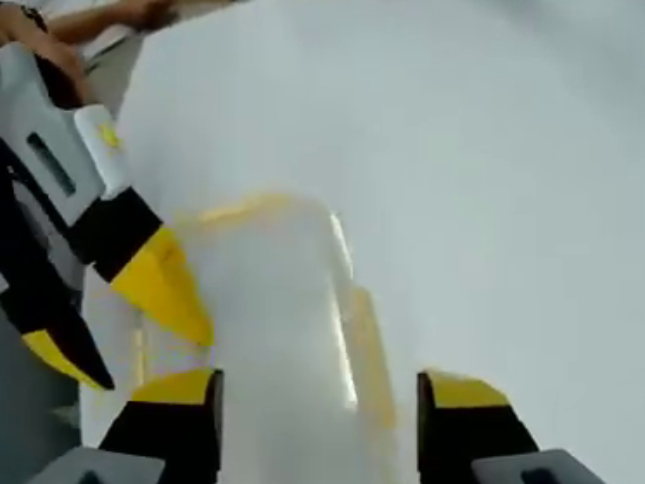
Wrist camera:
Compute the depth of the spot at (184, 132) in camera coordinates. Answer in centimetres. A rough figure will do. -> 33 cm
Quick one: how much further out is the spot at (234, 66) than the container at (263, 381) (centimetres)? A rough figure will do. -> 15 cm
Is it the spot at (261, 21) or the spot at (194, 377) that's farther from the camera? -> the spot at (261, 21)
How far away from the viewer does the spot at (514, 113) sit (centimetres)? A rough figure will do. -> 28 cm
Camera-to-spot at (460, 206) range (centimetres)? A rough figure will do. -> 25 cm
